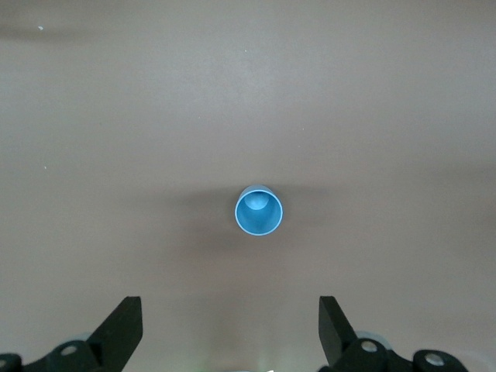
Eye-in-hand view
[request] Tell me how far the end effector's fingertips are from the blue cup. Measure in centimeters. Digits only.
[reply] 43
